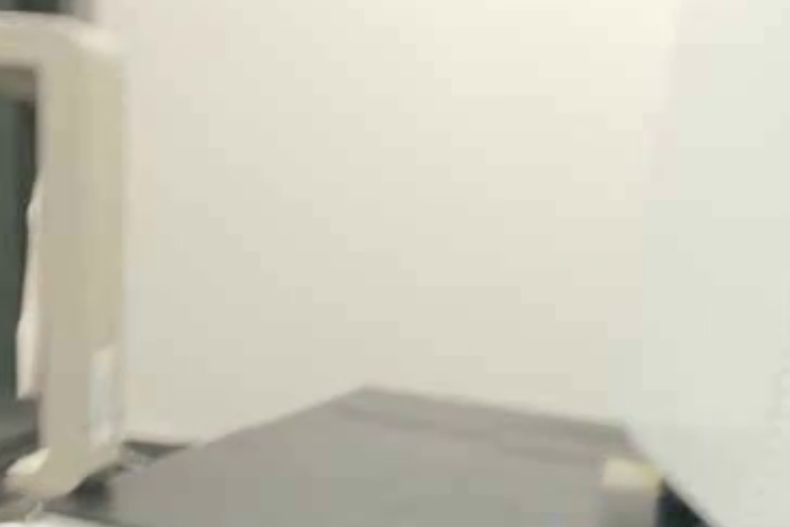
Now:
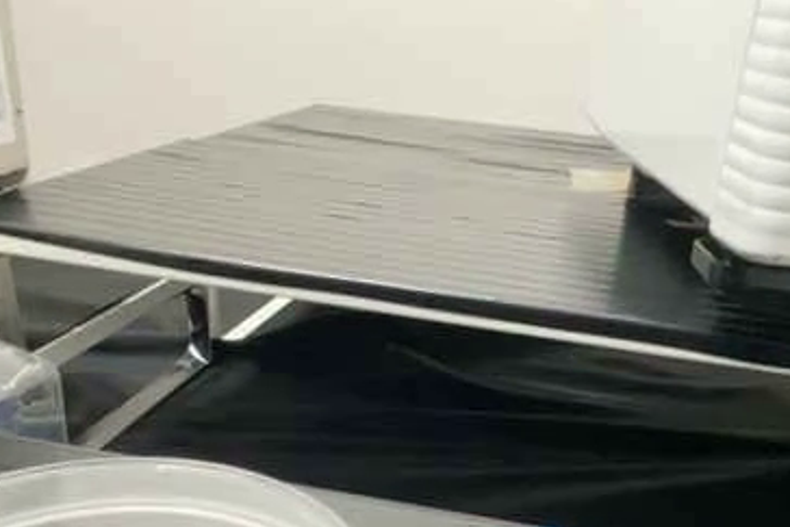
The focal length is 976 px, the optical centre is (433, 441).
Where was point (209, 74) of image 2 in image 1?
[268, 355]
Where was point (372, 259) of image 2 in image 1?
out of view
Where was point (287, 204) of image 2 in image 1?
[346, 499]
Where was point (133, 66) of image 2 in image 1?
[200, 345]
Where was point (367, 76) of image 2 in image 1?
[413, 363]
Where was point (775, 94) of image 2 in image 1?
out of view
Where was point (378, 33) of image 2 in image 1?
[425, 327]
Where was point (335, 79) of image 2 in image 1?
[383, 364]
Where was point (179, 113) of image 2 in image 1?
[237, 387]
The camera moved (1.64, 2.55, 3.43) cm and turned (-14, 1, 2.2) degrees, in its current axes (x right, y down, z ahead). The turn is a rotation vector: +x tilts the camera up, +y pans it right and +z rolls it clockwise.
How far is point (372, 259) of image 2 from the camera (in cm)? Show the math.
Match in image 1: out of view, so can't triangulate
Estimated depth ≈ 44.5 cm
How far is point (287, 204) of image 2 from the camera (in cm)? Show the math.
Match in image 1: (346, 499)
Lens distortion: small
With the camera's turn undone = (346, 499) rotated by (14, -1, -2.2) degrees = (325, 262)
Shift in y = 262 - 204 = 58 px
Pixels from centre = 262 - 441 = -179 px
Depth = (focal length * move down - pixels from centre * move ahead) / shift = (976 * 2.55 - (-179) * 3.43) / 58 = (2488.8 - (-613.97)) / 58 = 3102.77 / 58 = 53.5 cm
